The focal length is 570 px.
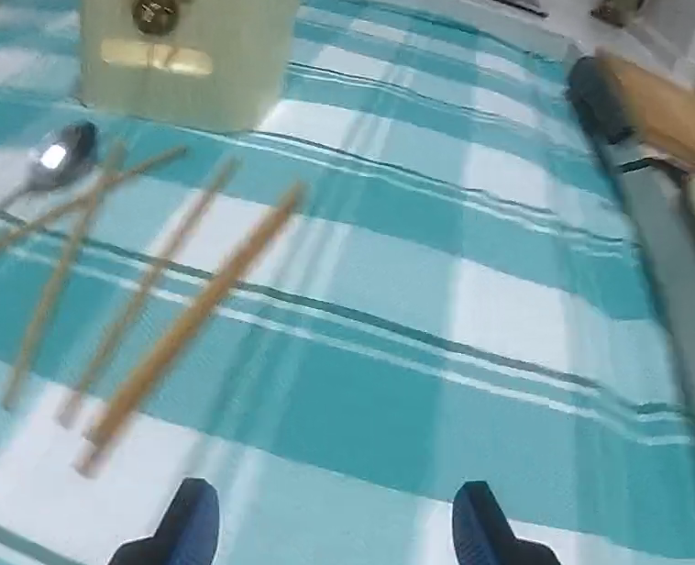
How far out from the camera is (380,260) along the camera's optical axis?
33.6cm

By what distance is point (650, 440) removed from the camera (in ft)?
0.883

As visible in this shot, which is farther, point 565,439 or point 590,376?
point 590,376

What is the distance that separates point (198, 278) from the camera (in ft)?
0.968

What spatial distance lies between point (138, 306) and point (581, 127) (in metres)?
0.564

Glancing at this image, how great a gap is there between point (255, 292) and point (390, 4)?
0.678 meters

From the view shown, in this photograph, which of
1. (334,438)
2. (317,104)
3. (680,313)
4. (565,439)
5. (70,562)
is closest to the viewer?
(70,562)

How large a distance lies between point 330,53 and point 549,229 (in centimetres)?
33.7

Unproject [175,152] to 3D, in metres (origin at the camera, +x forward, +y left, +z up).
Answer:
(0.382, 0.121, 0.094)

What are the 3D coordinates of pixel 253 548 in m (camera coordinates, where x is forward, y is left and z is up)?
(0.189, 0.035, -0.098)

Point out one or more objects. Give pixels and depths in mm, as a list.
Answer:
- spoon (50, 164): 326 mm
- chopsticks (199, 320): 272 mm

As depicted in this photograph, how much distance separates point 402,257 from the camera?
343 millimetres

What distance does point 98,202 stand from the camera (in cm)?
32.7

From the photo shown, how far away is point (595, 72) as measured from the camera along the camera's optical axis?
614 millimetres

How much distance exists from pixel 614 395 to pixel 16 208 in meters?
0.377

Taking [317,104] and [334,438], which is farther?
[317,104]

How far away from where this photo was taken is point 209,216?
1.108 feet

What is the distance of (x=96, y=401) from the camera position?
22.4 cm
